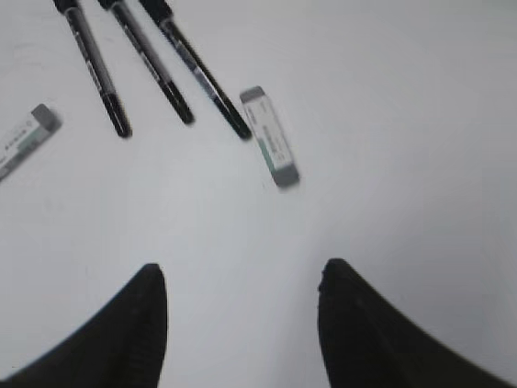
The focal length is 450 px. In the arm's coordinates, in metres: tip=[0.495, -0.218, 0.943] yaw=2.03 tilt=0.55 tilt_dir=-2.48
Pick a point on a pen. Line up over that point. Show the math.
Pen: pixel (76, 14)
Spot straight below the gripper: (269, 273)
Gap right in the image ≈ -0.118 m
Gap up in the image ≈ 0.161 m
Image right, in the arm's axes = (cos(yaw), sin(yaw)) = (cos(2.03), sin(2.03)) = (-0.443, 0.896)
Image up, in the arm's axes = (-sin(yaw), cos(yaw)) = (-0.896, -0.443)
Move = gap right · image right + gap up · image up = -0.118 · (-0.443, 0.896) + 0.161 · (-0.896, -0.443) = (-0.092, -0.177) m
New position = tip + move = (0.495, -0.218) + (-0.092, -0.177) = (0.403, -0.395) m
Distance to move = √((-0.092)² + (-0.177)²) = 0.199 m
Lined up already (within 0.02 m)? 0.199 ≥ 0.02, so no
